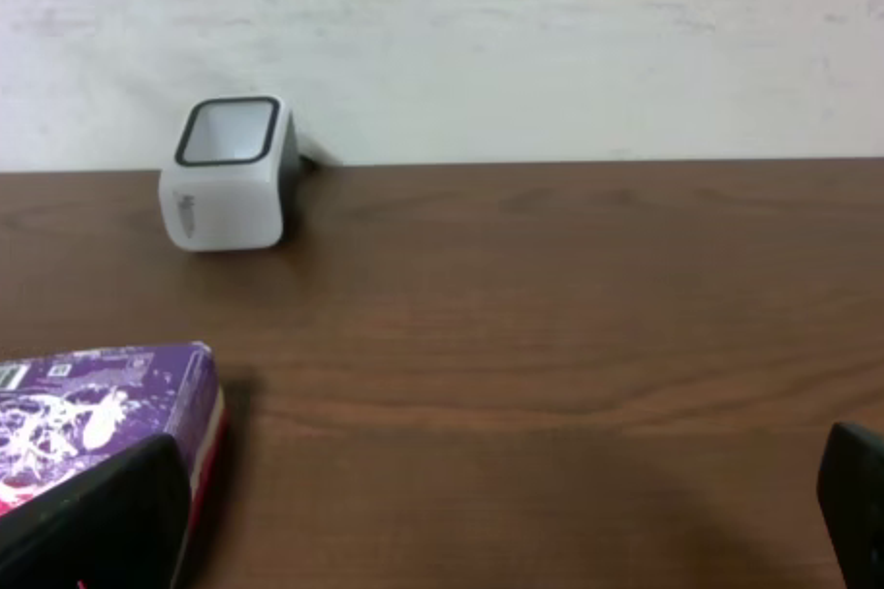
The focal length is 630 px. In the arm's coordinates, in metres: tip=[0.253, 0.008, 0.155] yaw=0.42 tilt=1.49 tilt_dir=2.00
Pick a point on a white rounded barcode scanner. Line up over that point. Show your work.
White rounded barcode scanner: at (229, 175)
Spot straight below the gripper: below the picture
Error right in the picture ≈ -0.197 m
Error up in the picture ≈ 0.354 m
Picture right, in the arm's axes = (cos(yaw), sin(yaw)) = (cos(0.42), sin(0.42)) = (0.913, 0.408)
Picture up, in the arm's axes = (-sin(yaw), cos(yaw)) = (-0.408, 0.913)
Move = error right × picture right + error up × picture up = -0.197 × (0.913, 0.408) + 0.354 × (-0.408, 0.913) = (-0.324, 0.243) m
New position = tip + move = (0.253, 0.008) + (-0.324, 0.243) = (-0.071, 0.251) m
Length of the move = √((-0.324)² + 0.243²) = 0.405 m
Already lined up (within 0.02 m)? 0.405 ≥ 0.02, so no
